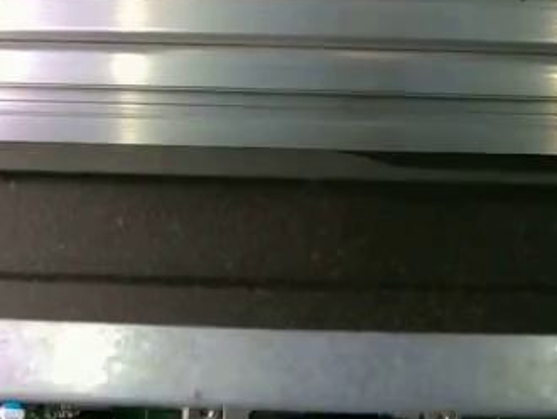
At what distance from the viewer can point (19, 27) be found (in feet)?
0.747

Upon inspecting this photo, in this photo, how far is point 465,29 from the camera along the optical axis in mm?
223

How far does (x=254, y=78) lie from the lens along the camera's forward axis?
226 mm

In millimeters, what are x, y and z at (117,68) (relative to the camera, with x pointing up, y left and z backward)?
(49, 56, -229)

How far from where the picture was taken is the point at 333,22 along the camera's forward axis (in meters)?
0.224

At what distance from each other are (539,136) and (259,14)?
0.104m

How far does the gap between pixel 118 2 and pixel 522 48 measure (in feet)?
0.453

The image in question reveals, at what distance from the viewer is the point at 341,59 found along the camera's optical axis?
22.3 centimetres

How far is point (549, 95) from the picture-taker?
0.725ft

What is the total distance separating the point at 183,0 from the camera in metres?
0.224

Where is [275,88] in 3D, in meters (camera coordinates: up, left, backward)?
(0.041, 0.001, -0.226)

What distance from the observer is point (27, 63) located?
230 mm

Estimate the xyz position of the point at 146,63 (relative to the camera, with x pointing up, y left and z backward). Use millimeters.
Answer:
(50, 46, -229)

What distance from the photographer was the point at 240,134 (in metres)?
0.228
